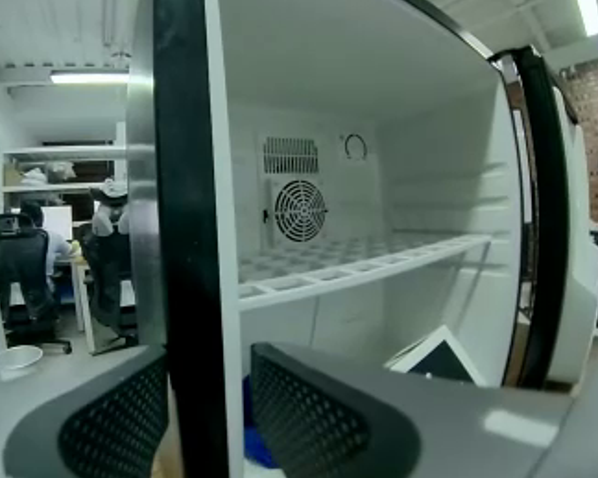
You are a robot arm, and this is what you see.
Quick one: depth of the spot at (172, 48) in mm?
86 mm
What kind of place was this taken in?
An office or workshop-like room
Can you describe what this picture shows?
A gripper with dark, textured fingers is in front of an open white compartment like a small fridge, with a slatted shelf and a round vent inside, while people sit at desks in the background.
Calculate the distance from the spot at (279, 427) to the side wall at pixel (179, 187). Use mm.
92 mm
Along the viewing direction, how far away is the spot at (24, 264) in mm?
1284 mm
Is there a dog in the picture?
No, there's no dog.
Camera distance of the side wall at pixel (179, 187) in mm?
94 mm
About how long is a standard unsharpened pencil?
About 19 cm (7.5 inches)
